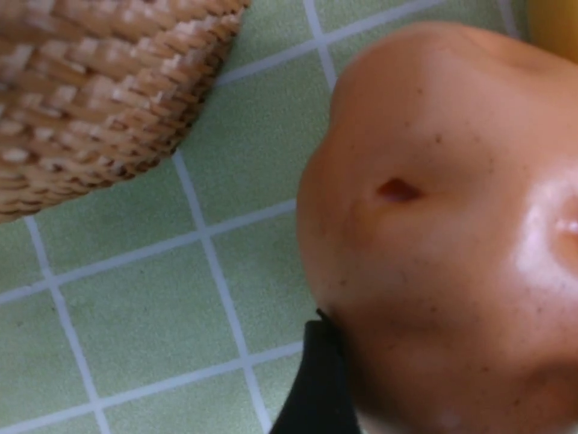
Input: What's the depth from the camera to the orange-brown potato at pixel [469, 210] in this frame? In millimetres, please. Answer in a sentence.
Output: The orange-brown potato at pixel [469, 210] lies at roughly 78 mm from the camera.
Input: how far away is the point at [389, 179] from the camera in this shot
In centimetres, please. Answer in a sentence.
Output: Measured from the camera, the point at [389, 179] is 8.3 cm away.
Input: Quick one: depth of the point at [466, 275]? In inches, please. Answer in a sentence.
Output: The point at [466, 275] appears at a camera distance of 3.0 in.
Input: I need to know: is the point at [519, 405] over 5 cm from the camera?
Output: Yes
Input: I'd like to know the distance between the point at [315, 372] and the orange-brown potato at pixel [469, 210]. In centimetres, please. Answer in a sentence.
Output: The estimated distance from the orange-brown potato at pixel [469, 210] to the point at [315, 372] is 3.6 cm.
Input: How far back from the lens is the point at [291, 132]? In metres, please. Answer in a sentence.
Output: The camera sees the point at [291, 132] at a depth of 0.149 m.
